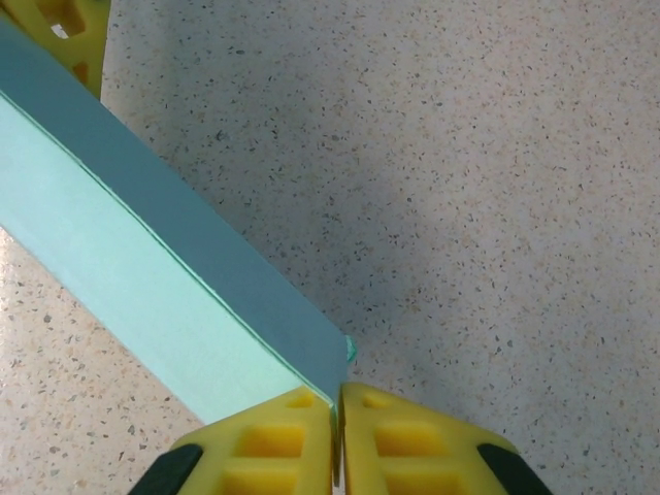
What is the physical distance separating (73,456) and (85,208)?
6.40 inches

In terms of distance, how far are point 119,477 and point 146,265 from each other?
0.521ft

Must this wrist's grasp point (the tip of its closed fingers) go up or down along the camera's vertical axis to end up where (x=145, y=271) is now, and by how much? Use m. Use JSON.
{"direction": "up", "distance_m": 0.030}

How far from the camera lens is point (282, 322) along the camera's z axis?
9.9 cm

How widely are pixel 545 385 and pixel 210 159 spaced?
0.248m

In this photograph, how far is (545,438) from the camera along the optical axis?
9.46 inches

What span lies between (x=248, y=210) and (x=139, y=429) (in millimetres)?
128

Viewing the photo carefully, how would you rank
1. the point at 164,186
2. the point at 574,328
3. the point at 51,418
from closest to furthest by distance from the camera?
the point at 164,186 < the point at 51,418 < the point at 574,328

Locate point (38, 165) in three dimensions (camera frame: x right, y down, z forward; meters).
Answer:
(-0.065, -0.019, 0.089)

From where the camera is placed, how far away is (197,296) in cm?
9.0

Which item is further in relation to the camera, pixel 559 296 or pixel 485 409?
pixel 559 296

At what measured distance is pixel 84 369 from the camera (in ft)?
0.661

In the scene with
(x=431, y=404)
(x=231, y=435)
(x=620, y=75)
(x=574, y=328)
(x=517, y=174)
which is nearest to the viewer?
(x=231, y=435)

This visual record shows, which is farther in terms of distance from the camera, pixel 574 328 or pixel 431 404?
pixel 574 328

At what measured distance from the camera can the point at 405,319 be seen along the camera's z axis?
24.2 centimetres

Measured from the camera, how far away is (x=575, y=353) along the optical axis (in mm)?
259

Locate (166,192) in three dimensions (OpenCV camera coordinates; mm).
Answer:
(-42, -15, 101)

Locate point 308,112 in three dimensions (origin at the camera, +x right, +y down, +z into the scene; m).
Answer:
(-0.015, -0.091, 0.265)

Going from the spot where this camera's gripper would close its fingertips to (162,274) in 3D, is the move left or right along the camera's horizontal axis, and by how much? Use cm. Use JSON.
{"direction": "left", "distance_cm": 4.0}

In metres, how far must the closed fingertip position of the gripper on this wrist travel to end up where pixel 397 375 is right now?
0.149

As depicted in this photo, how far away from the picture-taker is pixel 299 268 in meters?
0.237

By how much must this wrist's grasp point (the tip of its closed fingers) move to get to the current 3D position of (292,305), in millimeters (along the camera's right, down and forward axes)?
(-12, -20, 14)

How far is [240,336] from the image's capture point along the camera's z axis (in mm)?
94

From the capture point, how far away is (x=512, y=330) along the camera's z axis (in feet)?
0.833

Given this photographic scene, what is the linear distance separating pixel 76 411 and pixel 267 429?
17.5cm

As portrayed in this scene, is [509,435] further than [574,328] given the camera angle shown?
No

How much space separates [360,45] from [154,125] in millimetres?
153
